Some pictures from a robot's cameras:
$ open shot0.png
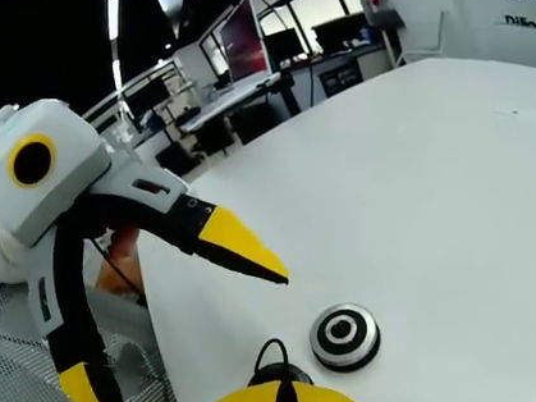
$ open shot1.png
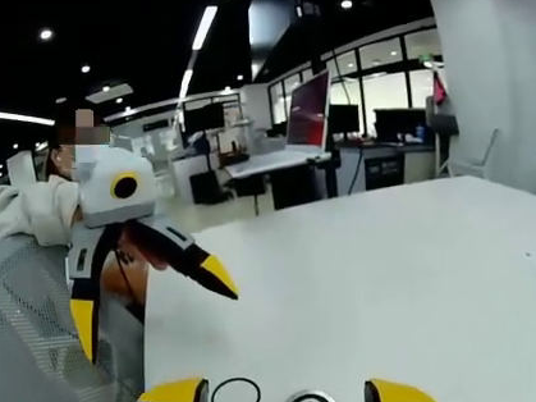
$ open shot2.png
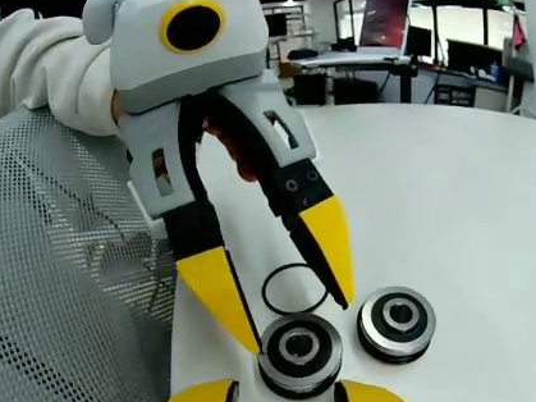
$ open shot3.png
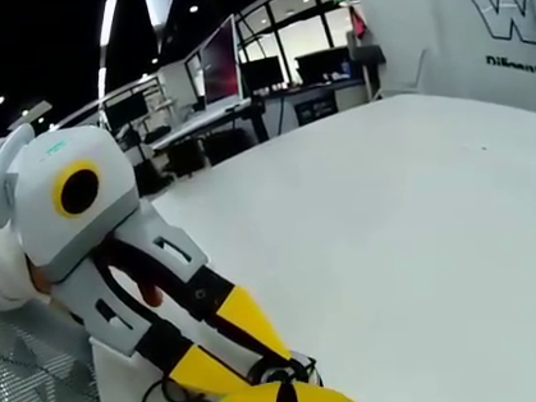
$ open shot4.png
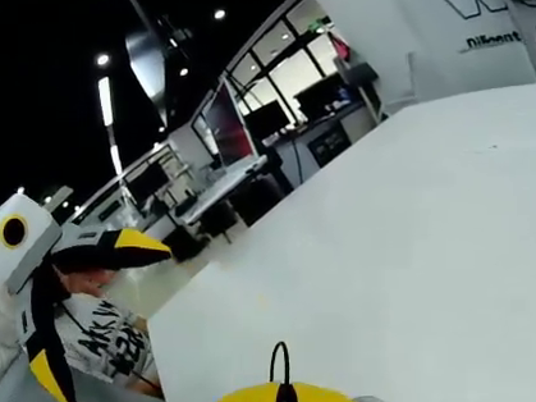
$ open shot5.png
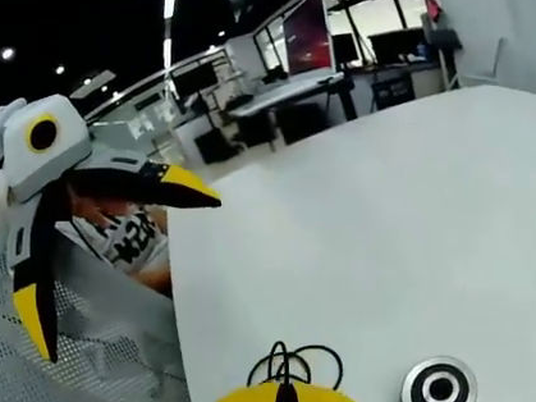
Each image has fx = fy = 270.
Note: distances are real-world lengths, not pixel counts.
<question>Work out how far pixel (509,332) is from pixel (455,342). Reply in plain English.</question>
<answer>I'd say 4.1 cm.</answer>
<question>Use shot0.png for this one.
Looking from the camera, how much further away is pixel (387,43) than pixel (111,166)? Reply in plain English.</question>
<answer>It's 165.7 cm deeper.</answer>
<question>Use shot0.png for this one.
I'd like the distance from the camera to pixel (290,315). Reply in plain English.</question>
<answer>I'd estimate 19.2 cm.</answer>
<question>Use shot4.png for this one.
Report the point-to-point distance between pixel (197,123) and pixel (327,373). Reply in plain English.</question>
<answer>It comes to 473.3 cm.</answer>
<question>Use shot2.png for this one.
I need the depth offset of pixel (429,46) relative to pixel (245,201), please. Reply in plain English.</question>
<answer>Pixel (429,46) is farther by 158.8 cm.</answer>
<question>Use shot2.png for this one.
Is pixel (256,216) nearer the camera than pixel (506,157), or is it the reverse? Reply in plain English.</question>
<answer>Looks like pixel (256,216).</answer>
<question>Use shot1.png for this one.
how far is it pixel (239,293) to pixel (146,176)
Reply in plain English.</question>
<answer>I get 18.9 cm.</answer>
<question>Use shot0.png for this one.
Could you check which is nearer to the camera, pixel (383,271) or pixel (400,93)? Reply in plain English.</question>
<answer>That would be pixel (383,271).</answer>
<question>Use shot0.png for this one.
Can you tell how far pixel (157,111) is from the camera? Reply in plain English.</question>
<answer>About 309.5 cm.</answer>
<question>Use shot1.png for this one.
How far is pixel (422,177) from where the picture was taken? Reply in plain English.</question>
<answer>About 202.5 cm.</answer>
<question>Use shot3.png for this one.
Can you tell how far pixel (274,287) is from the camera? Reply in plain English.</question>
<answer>21.2 cm from the camera.</answer>
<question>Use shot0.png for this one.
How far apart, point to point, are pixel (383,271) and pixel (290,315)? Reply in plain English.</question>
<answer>Best guess: 7.8 cm.</answer>
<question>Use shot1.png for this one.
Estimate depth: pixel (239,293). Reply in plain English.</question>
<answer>Looks like 33.2 cm.</answer>
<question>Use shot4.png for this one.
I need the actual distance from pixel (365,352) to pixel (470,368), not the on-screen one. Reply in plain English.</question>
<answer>It's about 8.7 cm.</answer>
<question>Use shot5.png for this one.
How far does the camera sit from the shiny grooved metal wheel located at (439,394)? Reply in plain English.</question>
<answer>It's roughly 8.5 cm from the lens.</answer>
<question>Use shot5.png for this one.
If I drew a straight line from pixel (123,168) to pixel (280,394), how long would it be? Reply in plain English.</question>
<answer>About 18.6 cm, straight-line.</answer>
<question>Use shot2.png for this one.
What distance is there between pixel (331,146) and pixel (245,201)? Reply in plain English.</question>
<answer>~15.7 cm</answer>
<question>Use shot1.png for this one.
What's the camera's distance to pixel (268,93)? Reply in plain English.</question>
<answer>Around 451.5 cm.</answer>
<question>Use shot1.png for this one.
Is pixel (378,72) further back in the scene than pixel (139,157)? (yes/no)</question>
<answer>Yes</answer>
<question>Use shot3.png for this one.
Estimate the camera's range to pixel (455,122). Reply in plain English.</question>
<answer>That's 49.3 cm.</answer>
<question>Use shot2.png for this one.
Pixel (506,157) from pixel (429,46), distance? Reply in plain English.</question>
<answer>About 231.8 cm.</answer>
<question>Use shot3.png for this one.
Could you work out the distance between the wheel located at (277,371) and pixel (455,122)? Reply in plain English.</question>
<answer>That's roughly 62.3 cm.</answer>
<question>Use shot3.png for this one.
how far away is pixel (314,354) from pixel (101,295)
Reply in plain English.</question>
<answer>About 13.1 cm.</answer>
